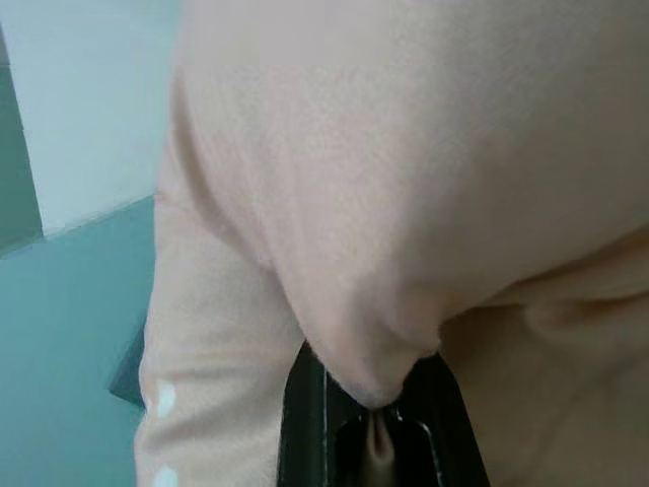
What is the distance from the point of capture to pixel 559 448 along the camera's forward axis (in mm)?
91

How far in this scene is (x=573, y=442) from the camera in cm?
9.1

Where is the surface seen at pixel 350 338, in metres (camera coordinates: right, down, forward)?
(0.004, 0.014, 0.058)

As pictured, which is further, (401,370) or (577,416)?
(577,416)

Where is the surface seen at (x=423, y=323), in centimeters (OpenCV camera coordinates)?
(1.4, 1.2, 6.0)

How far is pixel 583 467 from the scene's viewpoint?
89 millimetres

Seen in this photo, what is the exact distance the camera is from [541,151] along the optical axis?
0.06 metres

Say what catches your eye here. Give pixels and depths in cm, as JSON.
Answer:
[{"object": "pink fabric", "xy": [385, 204], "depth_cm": 5.5}]

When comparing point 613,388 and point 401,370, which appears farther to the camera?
point 613,388

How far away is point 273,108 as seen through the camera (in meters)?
0.06

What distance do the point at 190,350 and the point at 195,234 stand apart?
3.2cm

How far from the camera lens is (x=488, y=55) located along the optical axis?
0.05m

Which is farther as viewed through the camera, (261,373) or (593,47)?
(261,373)

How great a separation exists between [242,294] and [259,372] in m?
0.03

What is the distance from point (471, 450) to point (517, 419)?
0.124 ft

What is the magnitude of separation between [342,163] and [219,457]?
7.8 cm

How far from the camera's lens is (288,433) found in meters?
0.07

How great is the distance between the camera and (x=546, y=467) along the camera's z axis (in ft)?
0.29
